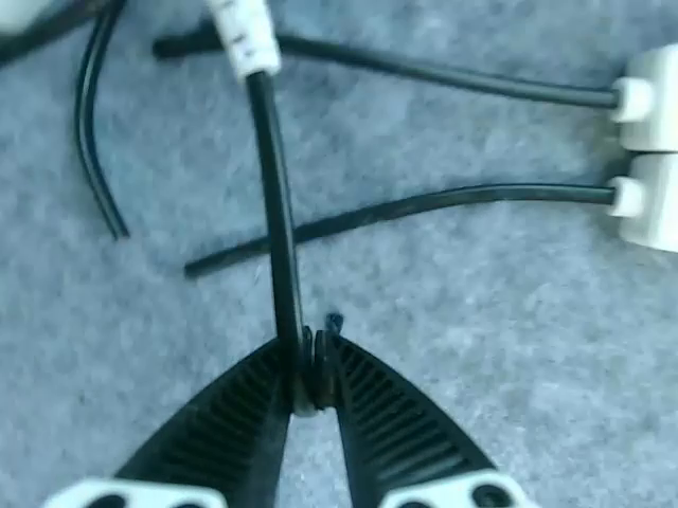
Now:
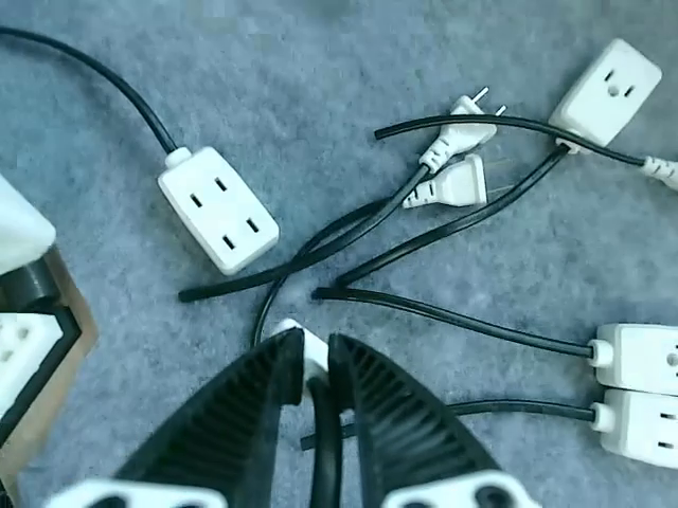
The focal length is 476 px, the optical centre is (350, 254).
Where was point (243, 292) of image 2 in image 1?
[48, 56]
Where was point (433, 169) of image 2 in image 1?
out of view
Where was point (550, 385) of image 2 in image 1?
[549, 158]
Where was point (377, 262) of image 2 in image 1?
out of view
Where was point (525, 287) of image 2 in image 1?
[511, 5]
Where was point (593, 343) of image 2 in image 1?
[620, 85]
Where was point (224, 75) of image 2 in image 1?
out of view
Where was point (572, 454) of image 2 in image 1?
[577, 251]
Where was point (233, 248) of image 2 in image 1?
out of view
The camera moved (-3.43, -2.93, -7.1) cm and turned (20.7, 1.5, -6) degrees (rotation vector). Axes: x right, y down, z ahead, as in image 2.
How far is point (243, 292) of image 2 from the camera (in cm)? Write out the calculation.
Same point in image 1: (48, 56)
Lens distortion: small
Without the rotation = (48, 56) rotated by (-20.7, -1.5, 6) degrees = (70, 208)
Disparity in x = 70 − 243 = -173 px
Pixels from centre = 70 − 350 = -280 px
Depth = (focal length × move right − pixels from centre × move ahead) ÷ disparity = (476 × (-3.43) − (-280) × (-7.1)) ÷ (-173) = (-1632.68 − 1988) ÷ (-173) = -3620.68 ÷ (-173) = 20.9 cm
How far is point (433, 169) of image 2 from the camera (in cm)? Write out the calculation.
Same point in image 1: out of view, so can't triangulate
Depth by eye ≈ 22.5 cm
